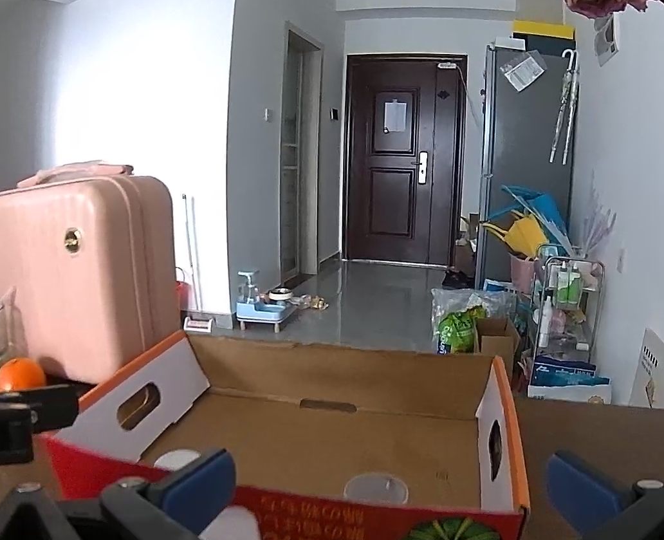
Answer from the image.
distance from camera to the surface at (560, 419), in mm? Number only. 423
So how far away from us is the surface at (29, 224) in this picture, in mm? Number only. 459
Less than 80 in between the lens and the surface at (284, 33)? nope
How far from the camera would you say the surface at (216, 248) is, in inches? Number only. 110.5
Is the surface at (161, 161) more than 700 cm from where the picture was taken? nope
